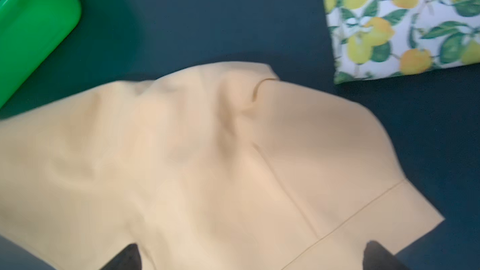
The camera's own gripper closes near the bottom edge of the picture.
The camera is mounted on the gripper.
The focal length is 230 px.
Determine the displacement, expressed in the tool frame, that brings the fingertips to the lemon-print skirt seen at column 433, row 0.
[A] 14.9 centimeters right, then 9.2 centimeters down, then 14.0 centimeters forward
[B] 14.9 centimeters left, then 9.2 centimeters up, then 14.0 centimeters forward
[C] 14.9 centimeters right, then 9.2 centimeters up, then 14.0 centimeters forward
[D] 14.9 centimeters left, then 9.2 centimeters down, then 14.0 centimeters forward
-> C
